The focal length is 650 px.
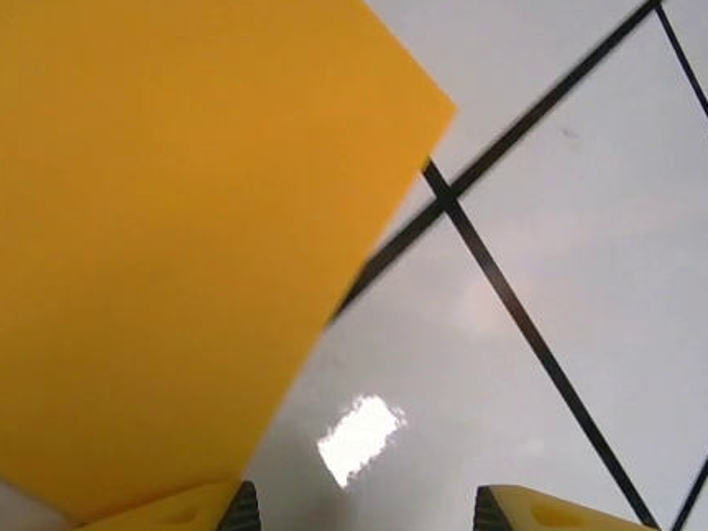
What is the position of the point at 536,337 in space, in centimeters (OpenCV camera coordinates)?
(3.8, 1.5, 13.6)

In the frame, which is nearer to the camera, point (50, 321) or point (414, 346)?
point (50, 321)

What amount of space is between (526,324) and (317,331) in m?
0.05

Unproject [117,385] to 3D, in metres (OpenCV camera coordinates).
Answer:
(-0.033, 0.017, 0.090)

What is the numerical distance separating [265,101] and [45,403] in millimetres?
57

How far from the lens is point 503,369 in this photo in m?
0.13

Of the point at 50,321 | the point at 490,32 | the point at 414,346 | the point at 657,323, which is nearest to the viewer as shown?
the point at 50,321

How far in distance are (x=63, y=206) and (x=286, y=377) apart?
1.65 inches

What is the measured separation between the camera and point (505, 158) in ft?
0.45

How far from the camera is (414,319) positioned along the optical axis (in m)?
0.12

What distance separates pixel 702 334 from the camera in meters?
0.17

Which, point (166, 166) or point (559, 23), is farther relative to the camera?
point (559, 23)

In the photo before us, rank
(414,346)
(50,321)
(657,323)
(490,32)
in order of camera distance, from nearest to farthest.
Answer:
1. (50,321)
2. (414,346)
3. (490,32)
4. (657,323)

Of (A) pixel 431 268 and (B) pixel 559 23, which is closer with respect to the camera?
(A) pixel 431 268

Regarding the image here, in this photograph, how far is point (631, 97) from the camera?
165 mm

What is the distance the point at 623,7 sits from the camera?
167 millimetres

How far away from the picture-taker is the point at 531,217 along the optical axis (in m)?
0.14

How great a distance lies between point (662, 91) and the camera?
0.17 m

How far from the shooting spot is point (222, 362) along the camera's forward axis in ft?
0.32

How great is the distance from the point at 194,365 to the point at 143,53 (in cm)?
4.7

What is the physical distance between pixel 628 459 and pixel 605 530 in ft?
0.27

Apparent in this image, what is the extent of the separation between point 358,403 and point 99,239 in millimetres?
50

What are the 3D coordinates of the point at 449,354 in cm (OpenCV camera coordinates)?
(1.8, 1.7, 12.3)
